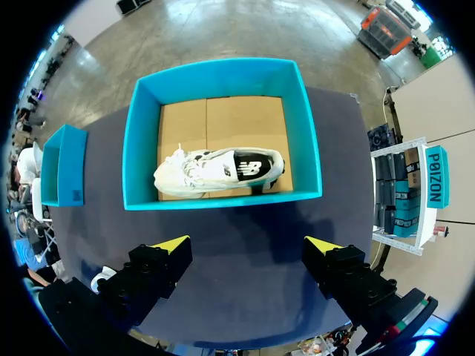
In this image, the depth of the black insole is roughly 13.2 inches.
The span of the white tongue from edge to edge is 1.7 inches.
From the black insole seen at (253, 166) to the shoe seen at (190, 174) it is 5.2 inches.
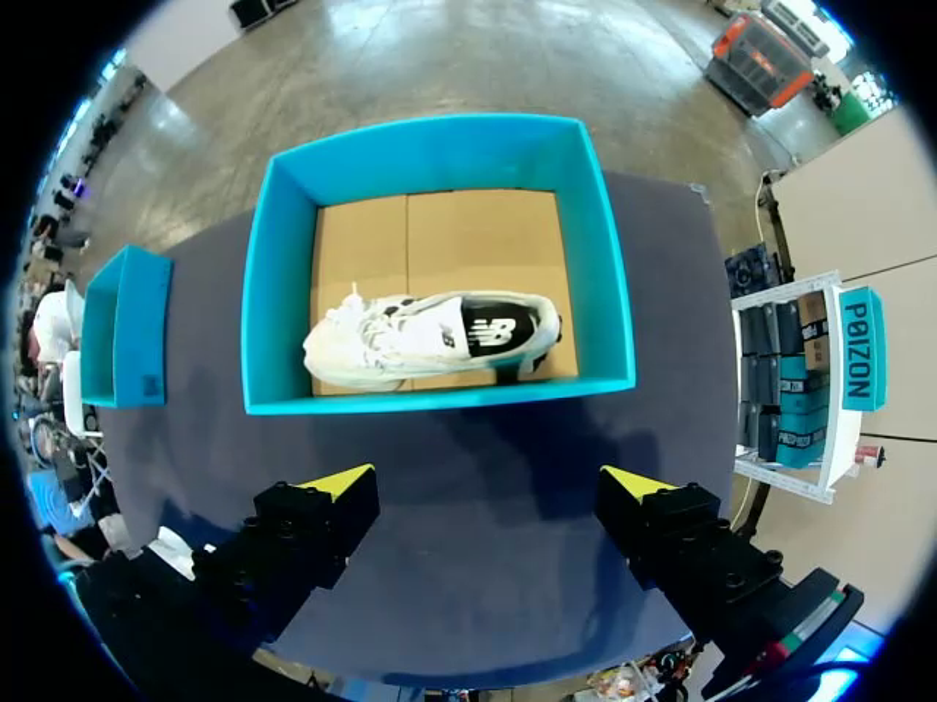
In this image, the depth of the shoe seen at (375, 344) is roughly 11.3 inches.
From the black insole seen at (499, 328) to the white tongue seen at (434, 332) it is 3.5 inches.
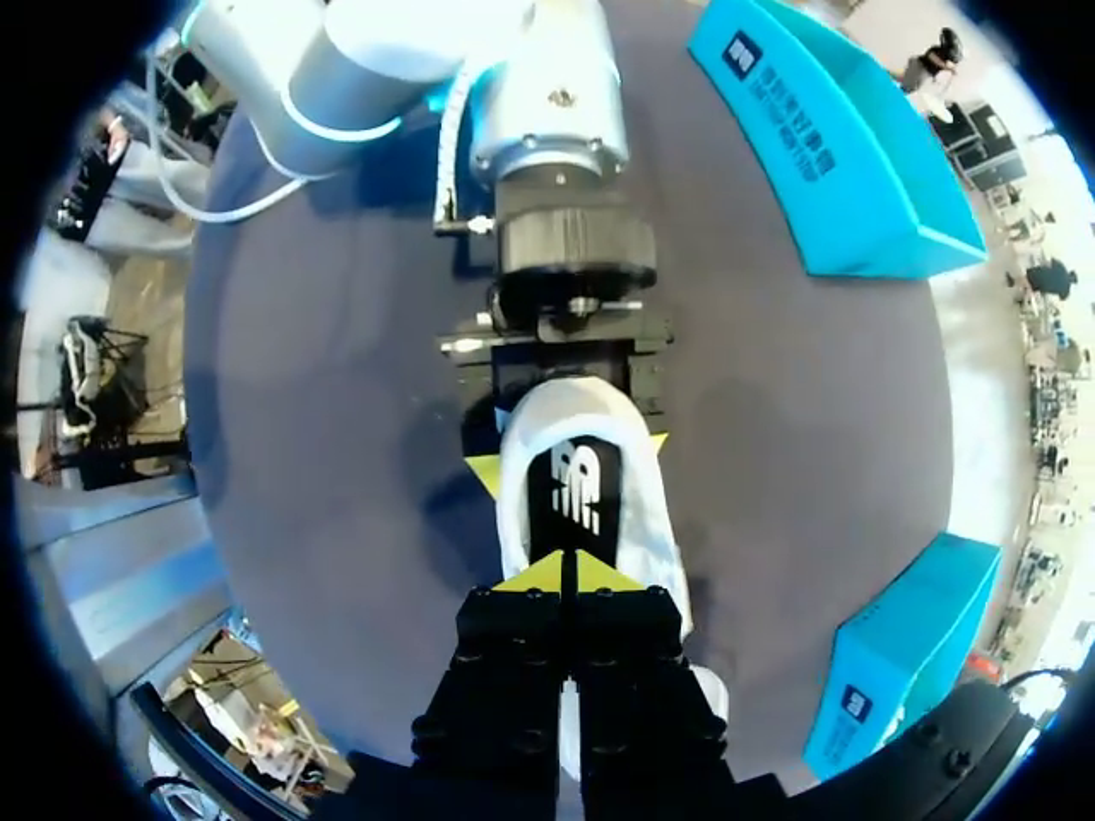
In this image, the depth of the white logo seen at (575, 466) is roughly 8.4 inches.
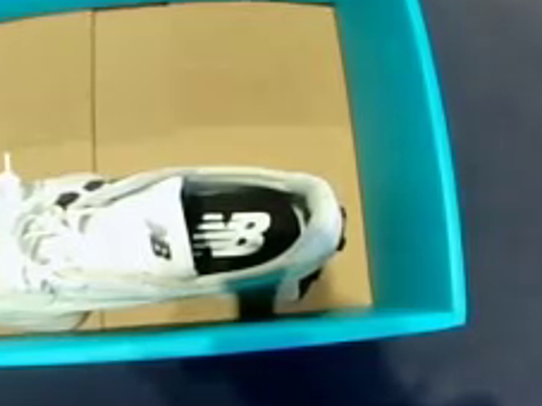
In this image, the depth of the shoe seen at (41, 254) is roughly 11.3 inches.
